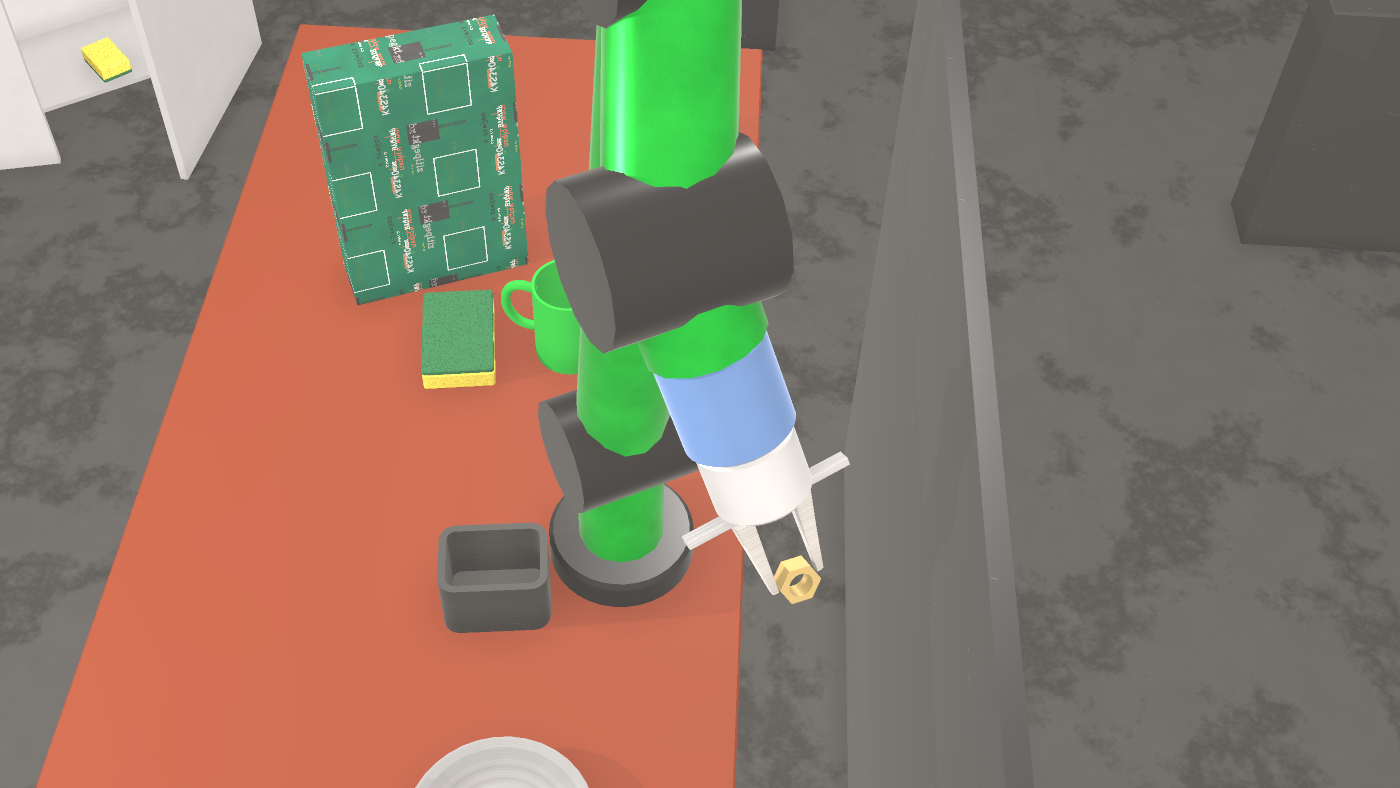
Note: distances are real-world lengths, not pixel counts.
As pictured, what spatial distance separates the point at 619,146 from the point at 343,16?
262.9cm

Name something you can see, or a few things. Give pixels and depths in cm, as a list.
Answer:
- sponge (458, 339): 159.7 cm
- nut (790, 572): 102.4 cm

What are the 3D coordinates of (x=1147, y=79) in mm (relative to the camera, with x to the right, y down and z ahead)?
(923, -649, 3255)

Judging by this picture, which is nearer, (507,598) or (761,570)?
(761,570)

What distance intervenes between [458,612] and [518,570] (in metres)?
0.09

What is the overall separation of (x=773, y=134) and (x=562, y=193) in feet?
7.51

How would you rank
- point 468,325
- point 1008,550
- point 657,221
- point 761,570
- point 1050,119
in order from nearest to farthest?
point 657,221
point 761,570
point 1008,550
point 468,325
point 1050,119

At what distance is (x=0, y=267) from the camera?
281.5 cm

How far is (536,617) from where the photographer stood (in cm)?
139.7

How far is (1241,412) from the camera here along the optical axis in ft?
8.80

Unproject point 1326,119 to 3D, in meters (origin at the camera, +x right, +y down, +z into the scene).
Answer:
(1.077, -0.472, 2.712)

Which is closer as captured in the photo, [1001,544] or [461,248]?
[1001,544]

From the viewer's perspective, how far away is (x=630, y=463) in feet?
4.25

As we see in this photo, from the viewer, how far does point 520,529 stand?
140.2cm

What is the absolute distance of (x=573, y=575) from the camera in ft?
4.64

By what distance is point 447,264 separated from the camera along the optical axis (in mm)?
1662

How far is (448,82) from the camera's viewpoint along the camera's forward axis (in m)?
1.49

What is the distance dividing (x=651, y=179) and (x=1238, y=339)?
2168mm
